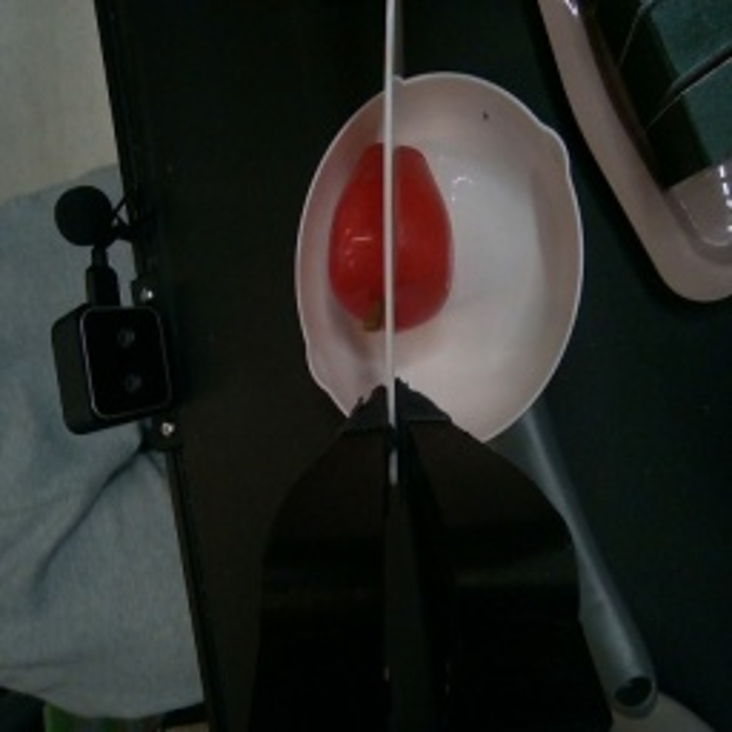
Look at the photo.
Depth reading at the white handled bowl at <527, 318>? A rough figure will do. -> 194 mm.
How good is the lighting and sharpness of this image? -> Dim and slightly soft or grainy
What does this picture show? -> A black gripper holds a thin white object upright in the view, over a pale pan with a red, pear-shaped item in it on a dark surface.
Estimate the true distance between the surface at <255, 496> and the white handled bowl at <527, 318>. A rough figure will do. -> 151 mm.
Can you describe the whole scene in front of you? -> Your black gripper is holding something thin and white above a pale pan with a grey handle, and a shiny red fruit-like object sits in the pan. The pan rests on a dark table, with part of a pinkish tray holding dark green blocks at the upper right. On the left, a small black device with a round foam-like ball on top is fixed at the table's edge, beside some grey-blue fabric.
By how much does the camera's distance to the surface at <175, 350> exceed its distance to the surface at <424, 338>? A rough figure will do. -> 39 mm.
Is the camera more than 110 mm away from the surface at <207, 135>? Return a boolean. -> True
